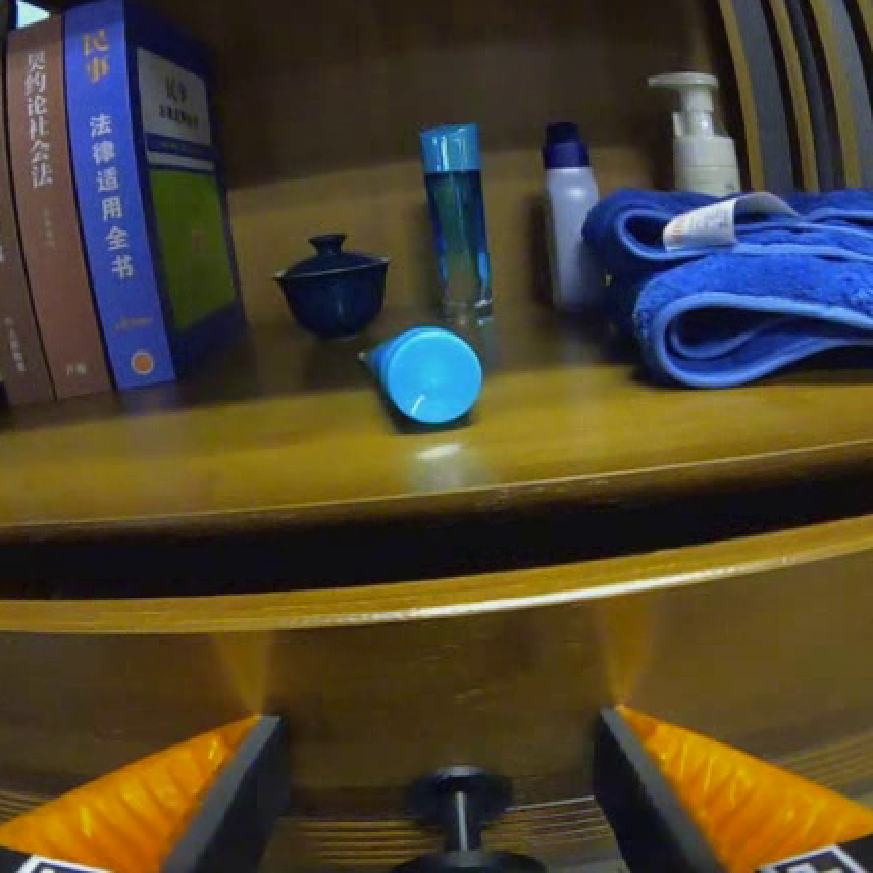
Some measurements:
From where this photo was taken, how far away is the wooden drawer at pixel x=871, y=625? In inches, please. The depth is 4.9 inches.
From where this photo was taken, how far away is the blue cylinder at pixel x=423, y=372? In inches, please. The depth is 8.1 inches.
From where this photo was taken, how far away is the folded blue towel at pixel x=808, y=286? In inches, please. The depth is 8.0 inches.
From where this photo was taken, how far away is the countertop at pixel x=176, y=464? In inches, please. The depth is 8.5 inches.
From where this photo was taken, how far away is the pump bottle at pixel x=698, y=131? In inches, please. The depth is 14.7 inches.
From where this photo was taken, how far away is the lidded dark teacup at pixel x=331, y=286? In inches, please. The depth is 14.8 inches.
